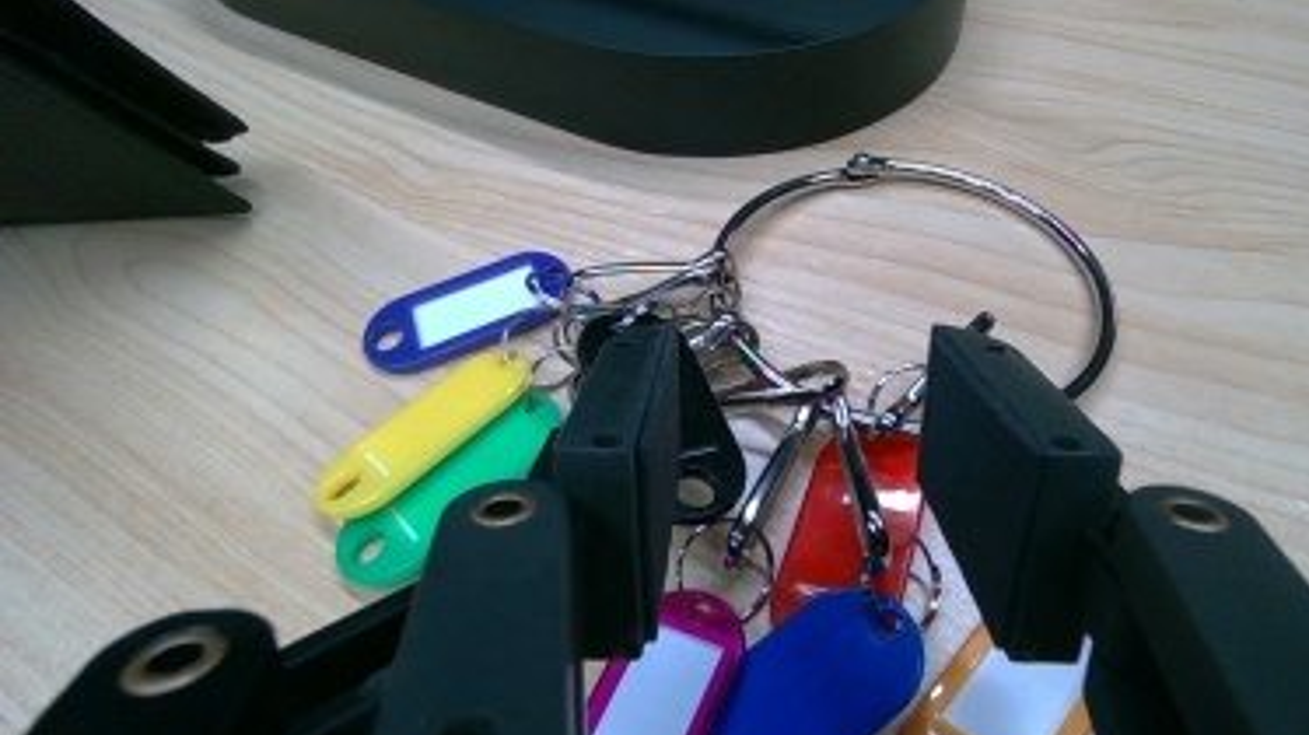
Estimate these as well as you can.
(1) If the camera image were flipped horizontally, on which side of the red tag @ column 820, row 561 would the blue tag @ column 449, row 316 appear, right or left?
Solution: right
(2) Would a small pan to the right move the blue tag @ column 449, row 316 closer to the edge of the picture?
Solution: yes
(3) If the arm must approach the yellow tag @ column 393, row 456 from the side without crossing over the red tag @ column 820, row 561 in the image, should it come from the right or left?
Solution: left
